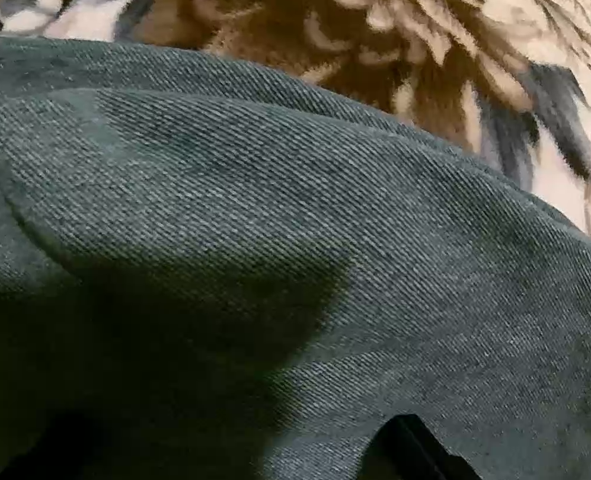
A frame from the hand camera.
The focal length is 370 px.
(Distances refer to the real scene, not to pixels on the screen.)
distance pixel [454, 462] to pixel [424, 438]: 1.0 centimeters.
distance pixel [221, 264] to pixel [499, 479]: 11.5 centimeters.
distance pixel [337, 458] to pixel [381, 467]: 1.4 centimeters.
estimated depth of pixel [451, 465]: 6.4 centimeters.
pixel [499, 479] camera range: 8.9 centimeters.
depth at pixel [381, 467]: 8.3 centimeters.
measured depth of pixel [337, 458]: 8.1 centimeters.
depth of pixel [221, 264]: 6.0 centimeters.
